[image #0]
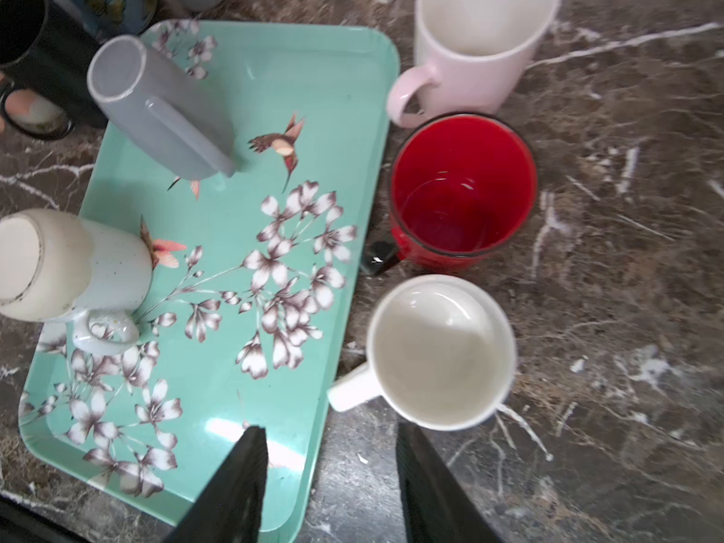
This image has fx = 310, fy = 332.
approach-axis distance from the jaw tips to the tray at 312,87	29.5 cm
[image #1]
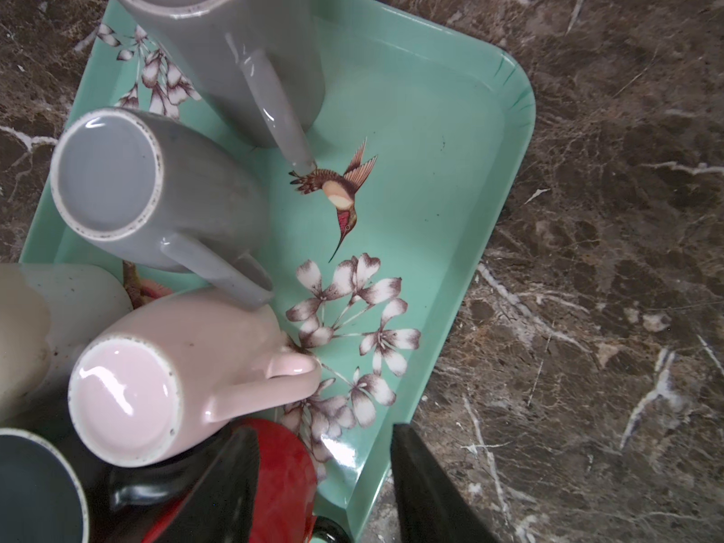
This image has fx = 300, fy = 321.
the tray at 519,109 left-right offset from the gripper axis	right 12.5 cm
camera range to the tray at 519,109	19.7 cm
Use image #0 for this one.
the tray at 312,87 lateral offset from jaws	left 2.2 cm
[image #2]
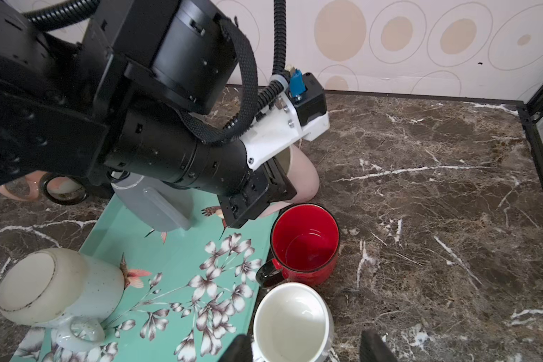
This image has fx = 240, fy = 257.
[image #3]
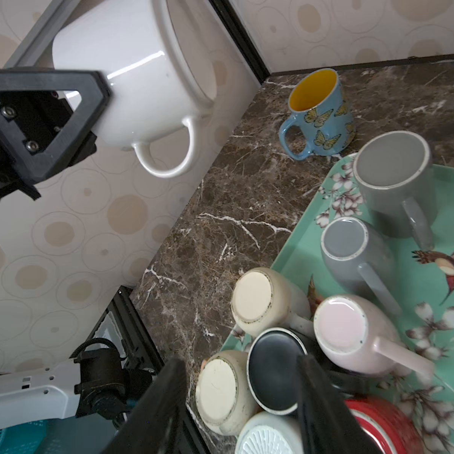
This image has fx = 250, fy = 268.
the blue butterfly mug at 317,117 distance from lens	41.1 cm
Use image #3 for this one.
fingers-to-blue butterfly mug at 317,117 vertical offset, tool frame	up 5.0 cm
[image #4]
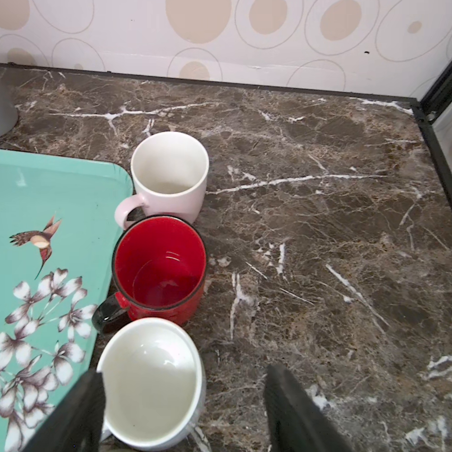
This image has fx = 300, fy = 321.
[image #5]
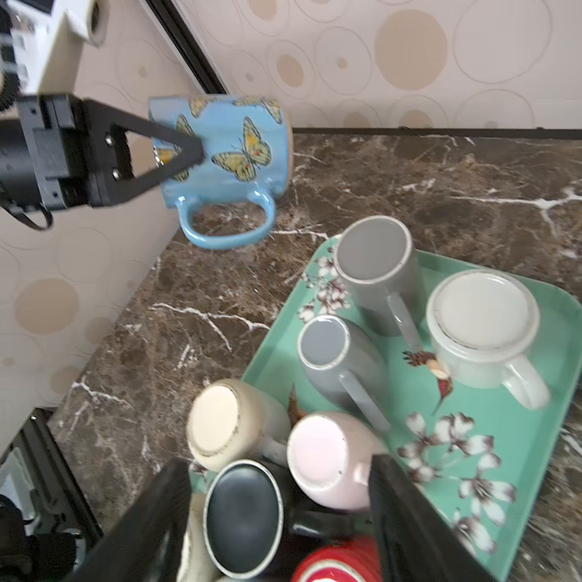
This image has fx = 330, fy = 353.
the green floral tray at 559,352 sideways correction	right 26.1 cm
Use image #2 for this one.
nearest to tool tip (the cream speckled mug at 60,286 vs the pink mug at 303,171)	the pink mug
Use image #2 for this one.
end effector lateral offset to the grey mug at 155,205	left 22.0 cm
